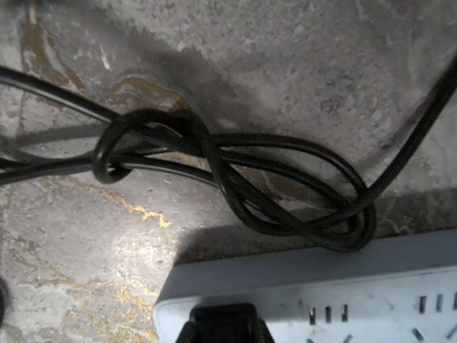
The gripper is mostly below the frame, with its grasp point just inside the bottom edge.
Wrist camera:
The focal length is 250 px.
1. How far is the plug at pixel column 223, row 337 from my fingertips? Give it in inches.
Approx. 0.4 inches
